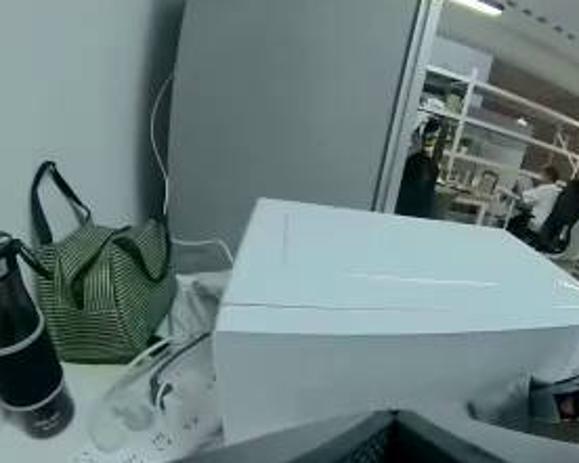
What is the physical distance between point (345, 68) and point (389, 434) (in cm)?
77.3

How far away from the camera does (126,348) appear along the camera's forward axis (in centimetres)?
46.2

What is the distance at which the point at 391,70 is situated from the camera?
2.306ft

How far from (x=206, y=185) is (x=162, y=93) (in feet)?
0.885

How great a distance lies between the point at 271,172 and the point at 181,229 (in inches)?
10.54

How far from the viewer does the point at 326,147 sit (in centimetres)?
77.1

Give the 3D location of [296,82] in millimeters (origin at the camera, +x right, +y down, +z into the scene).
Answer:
(4, -346, 721)

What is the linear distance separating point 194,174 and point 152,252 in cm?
31.5

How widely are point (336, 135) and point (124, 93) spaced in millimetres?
486

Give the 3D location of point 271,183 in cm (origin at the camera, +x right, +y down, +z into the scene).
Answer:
(-4.5, -11.8, 80.0)

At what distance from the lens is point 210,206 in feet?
2.680

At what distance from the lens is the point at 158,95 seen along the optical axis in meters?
0.811

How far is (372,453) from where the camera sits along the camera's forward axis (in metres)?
0.080

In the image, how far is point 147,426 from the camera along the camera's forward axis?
36.7cm

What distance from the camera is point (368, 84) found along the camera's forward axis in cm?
71.8

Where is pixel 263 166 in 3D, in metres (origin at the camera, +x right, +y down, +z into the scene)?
(-0.066, -0.156, 0.787)

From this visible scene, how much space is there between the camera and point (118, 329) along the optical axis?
0.455m

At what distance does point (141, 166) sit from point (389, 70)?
2.137 ft
